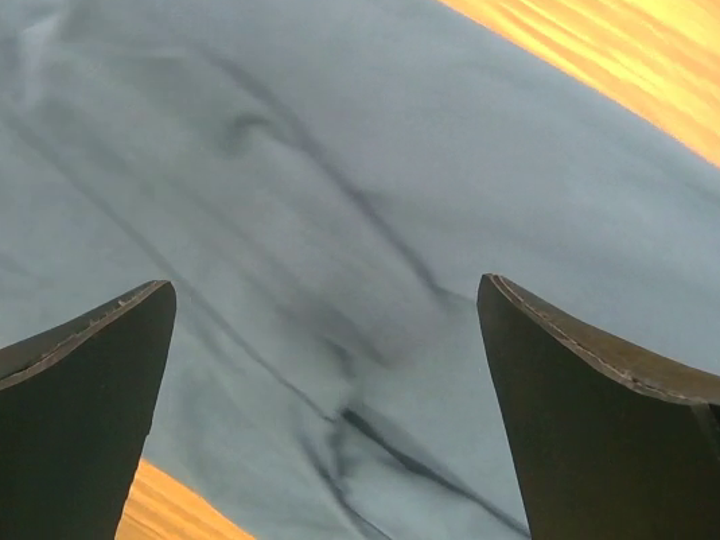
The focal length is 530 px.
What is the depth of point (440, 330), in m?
0.24
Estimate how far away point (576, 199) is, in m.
0.23
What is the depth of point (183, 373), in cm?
24.6
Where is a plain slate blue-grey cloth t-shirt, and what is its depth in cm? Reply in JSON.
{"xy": [171, 88], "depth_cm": 24.2}
